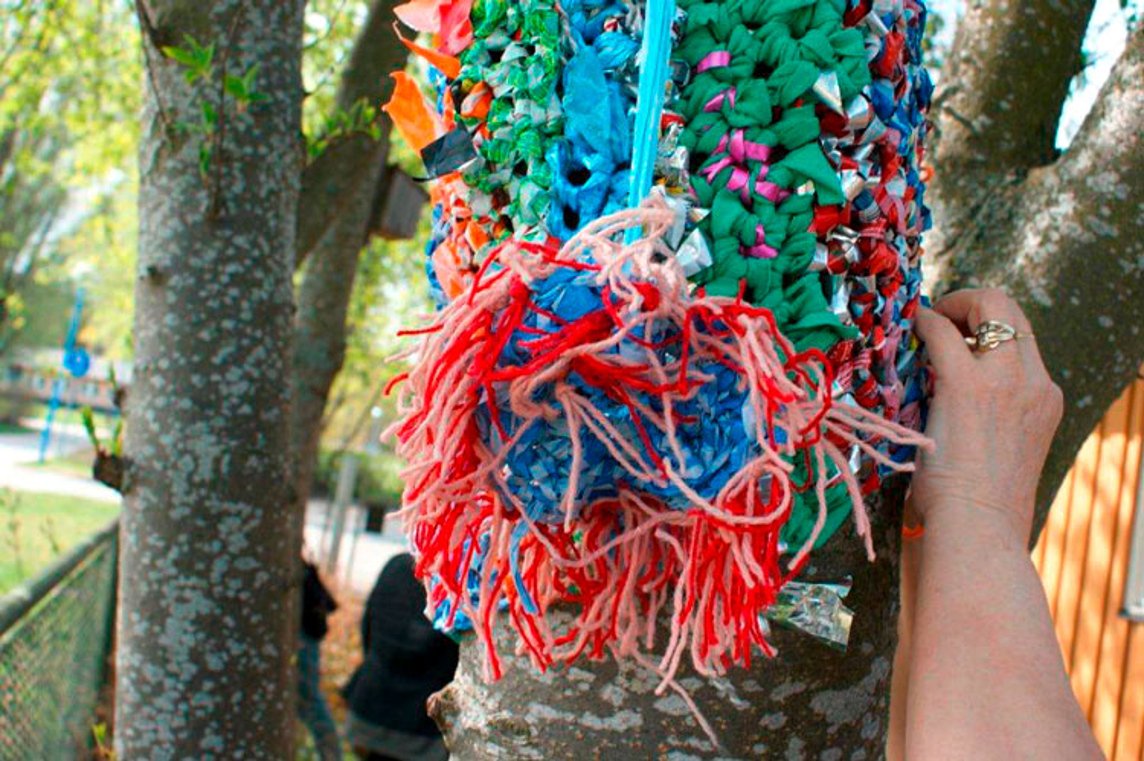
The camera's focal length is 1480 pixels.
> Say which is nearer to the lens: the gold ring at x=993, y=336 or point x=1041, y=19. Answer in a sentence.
That would be the gold ring at x=993, y=336.
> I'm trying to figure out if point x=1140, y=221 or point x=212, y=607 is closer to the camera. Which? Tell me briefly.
Point x=1140, y=221, by the look of it.
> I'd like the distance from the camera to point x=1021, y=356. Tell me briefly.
Roughly 0.617 meters.
